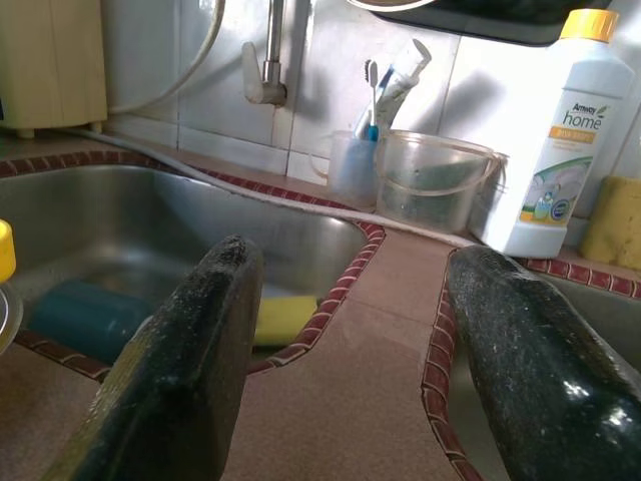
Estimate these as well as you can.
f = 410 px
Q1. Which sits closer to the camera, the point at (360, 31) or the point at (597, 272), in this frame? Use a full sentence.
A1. Of the point at (597, 272) and the point at (360, 31), the one nearer the lens is the point at (597, 272).

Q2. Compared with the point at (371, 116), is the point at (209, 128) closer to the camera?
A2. no

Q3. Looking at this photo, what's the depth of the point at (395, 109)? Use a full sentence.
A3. The camera's distance to the point at (395, 109) comes out to 46.3 cm.

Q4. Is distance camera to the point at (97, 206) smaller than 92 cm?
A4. yes

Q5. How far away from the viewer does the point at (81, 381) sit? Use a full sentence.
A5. The camera is separated from the point at (81, 381) by 18.6 cm.

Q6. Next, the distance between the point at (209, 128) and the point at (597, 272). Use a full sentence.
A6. A string stretched from the point at (209, 128) to the point at (597, 272) would measure 54.1 cm.

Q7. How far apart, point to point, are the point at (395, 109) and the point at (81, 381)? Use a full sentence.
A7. The segment joining the point at (395, 109) and the point at (81, 381) has a length of 40.1 cm.

